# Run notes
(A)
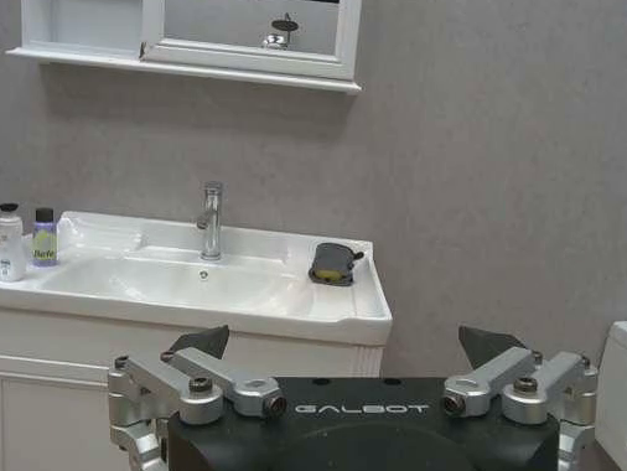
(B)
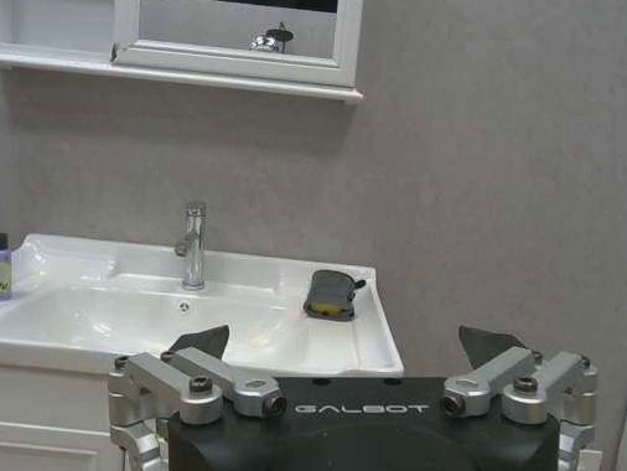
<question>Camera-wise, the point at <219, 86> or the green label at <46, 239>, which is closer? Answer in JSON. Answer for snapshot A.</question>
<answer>{"result": "green label at <46, 239>"}</answer>
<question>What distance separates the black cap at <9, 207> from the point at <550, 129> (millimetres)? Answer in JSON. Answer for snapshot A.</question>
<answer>{"result_mm": 1196}</answer>
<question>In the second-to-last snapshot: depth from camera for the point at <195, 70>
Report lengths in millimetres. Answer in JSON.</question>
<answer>{"result_mm": 1055}</answer>
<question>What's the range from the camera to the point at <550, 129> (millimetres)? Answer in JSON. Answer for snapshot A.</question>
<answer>{"result_mm": 1174}</answer>
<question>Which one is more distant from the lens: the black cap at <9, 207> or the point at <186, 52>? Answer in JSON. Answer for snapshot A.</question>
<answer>{"result": "point at <186, 52>"}</answer>
